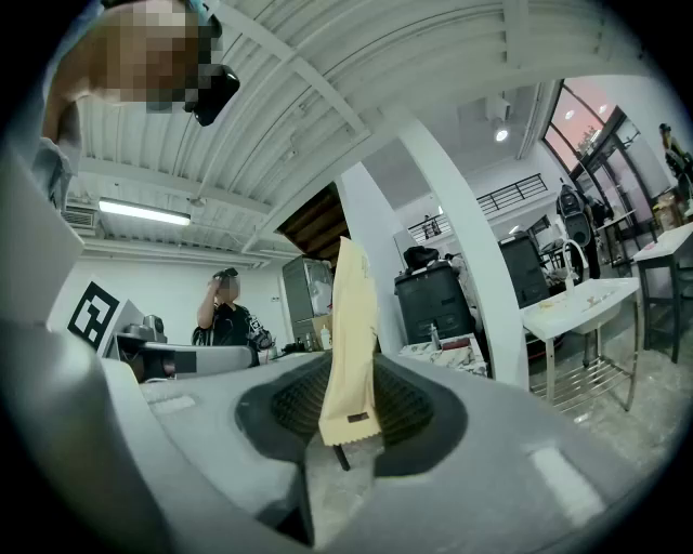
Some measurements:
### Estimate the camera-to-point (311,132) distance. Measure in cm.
139

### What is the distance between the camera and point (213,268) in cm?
265

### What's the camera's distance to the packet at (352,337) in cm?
11

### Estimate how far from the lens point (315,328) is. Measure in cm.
153

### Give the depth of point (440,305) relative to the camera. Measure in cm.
122

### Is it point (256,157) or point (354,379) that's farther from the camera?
point (256,157)

